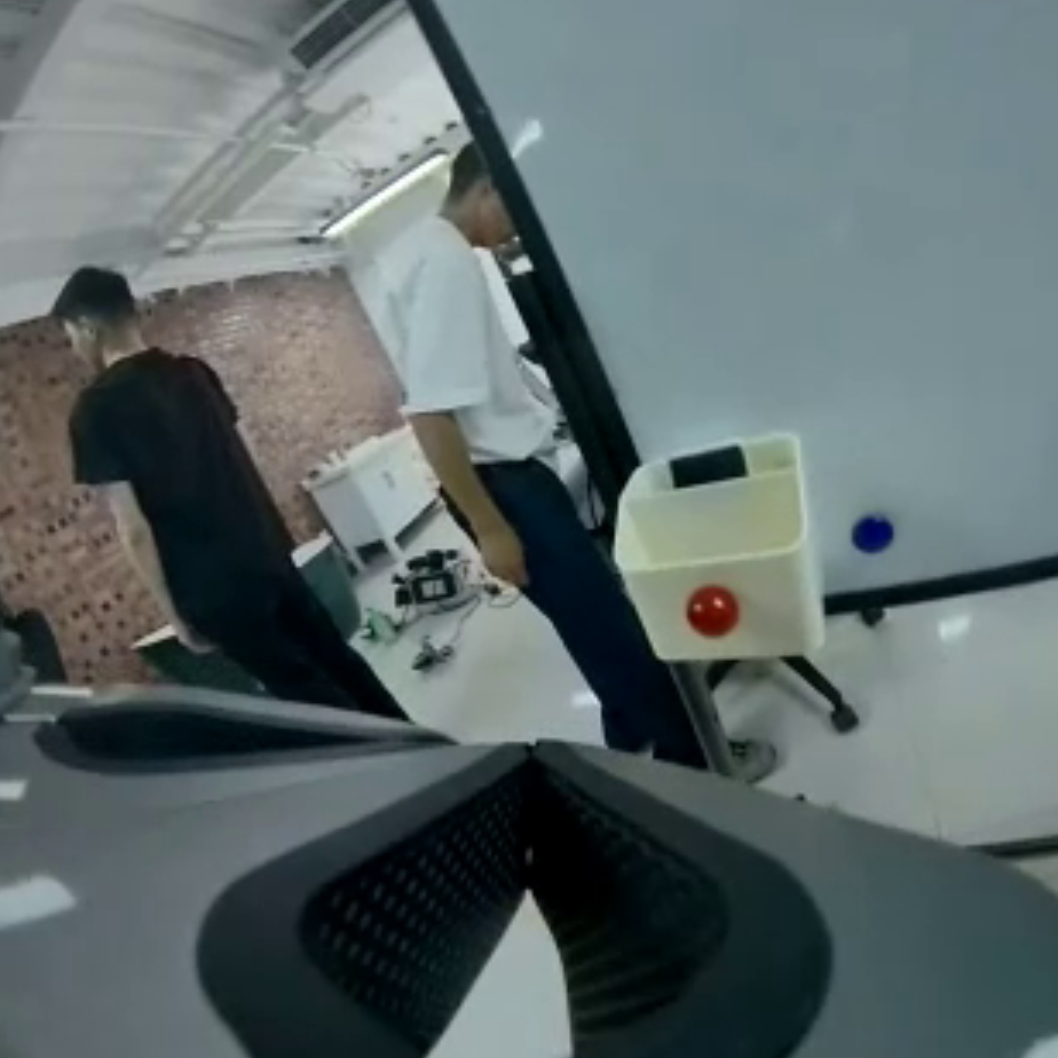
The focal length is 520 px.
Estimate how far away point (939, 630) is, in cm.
116.0
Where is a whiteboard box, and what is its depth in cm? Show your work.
Pixel: (736, 537)
Edge pixels: (704, 486), (733, 659)
Apparent size = √((733 − 704)² + (659 − 486)²) = 175 px
True size ≈ 11.6 cm
Distance from the camera = focal length × true size / apparent size = 520 × 11.6 / 175 = 34.5 cm
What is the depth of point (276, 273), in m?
3.01
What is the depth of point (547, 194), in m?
0.33
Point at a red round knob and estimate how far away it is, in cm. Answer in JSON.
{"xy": [712, 609], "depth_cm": 29.0}
